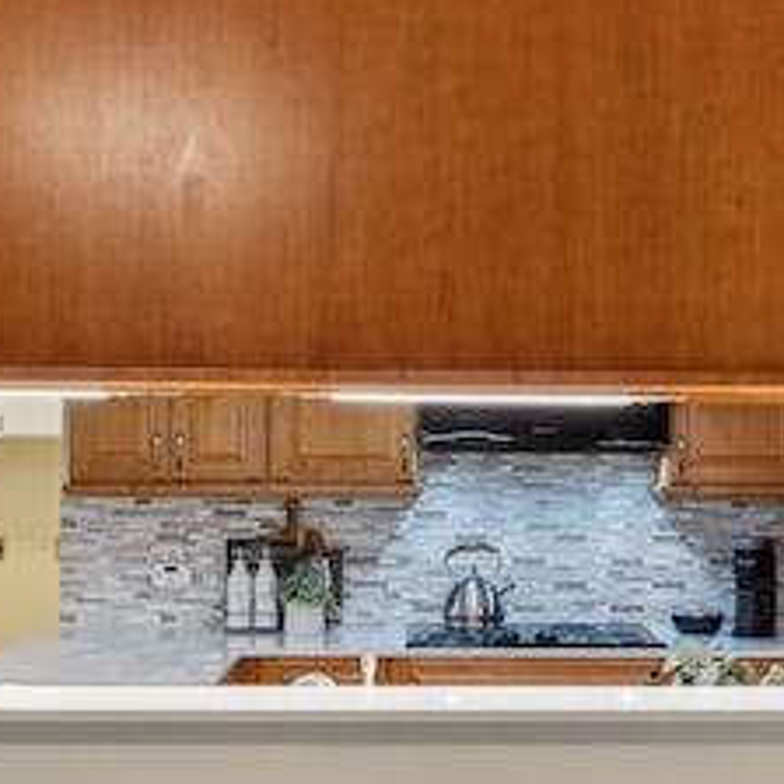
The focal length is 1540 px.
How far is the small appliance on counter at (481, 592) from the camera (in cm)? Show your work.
Edge pixels: (477, 541), (477, 633)
Actual size ≈ 31.9 cm
Apparent size = 633 - 541 = 92 px
Depth = focal length * actual size / apparent size = 1540 * 31.9 / 92 = 534.0 cm
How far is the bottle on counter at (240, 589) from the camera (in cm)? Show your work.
Edge pixels: (241, 547), (237, 632)
Actual size ≈ 29.4 cm
Apparent size = sqrt((241 - 237)^2 + (632 - 547)^2) = 85 px
Depth = focal length * actual size / apparent size = 1540 * 29.4 / 85 = 532.7 cm
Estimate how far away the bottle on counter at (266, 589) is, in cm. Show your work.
Edge pixels: (266, 547), (266, 633)
Actual size ≈ 29.4 cm
Apparent size = 633 - 547 = 86 px
Depth = focal length * actual size / apparent size = 1540 * 29.4 / 86 = 526.5 cm
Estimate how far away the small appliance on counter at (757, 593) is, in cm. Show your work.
Edge pixels: (754, 536), (754, 639)
Actual size ≈ 35.5 cm
Apparent size = 639 - 536 = 103 px
Depth = focal length * actual size / apparent size = 1540 * 35.5 / 103 = 530.8 cm
